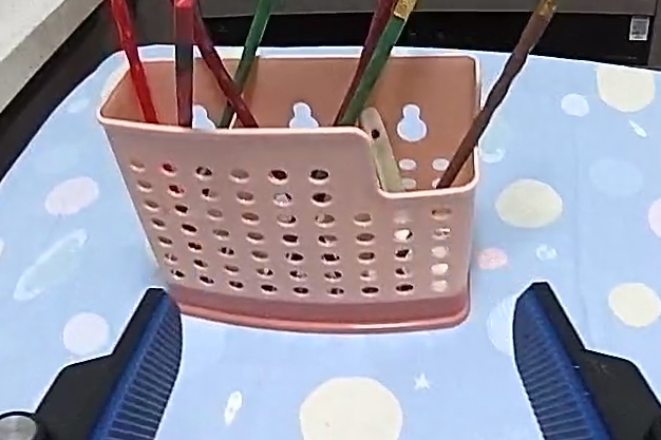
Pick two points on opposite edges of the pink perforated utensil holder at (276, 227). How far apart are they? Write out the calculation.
Physical size ≈ 17.8 cm
Opposite edges: (129, 193), (474, 193)
Apparent size = 474 - 129 = 345 px
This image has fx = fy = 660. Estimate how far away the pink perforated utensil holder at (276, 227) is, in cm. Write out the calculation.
Distance from the camera = focal length × physical size / apparent size = 660 × 17.8 / 345 = 34.1 cm
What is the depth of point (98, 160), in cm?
51.6
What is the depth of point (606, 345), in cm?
33.9
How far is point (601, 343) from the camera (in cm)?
34.1
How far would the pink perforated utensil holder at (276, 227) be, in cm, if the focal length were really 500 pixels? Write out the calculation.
Distance from the camera = focal length × physical size / apparent size = 500 × 17.8 / 345 = 25.8 cm
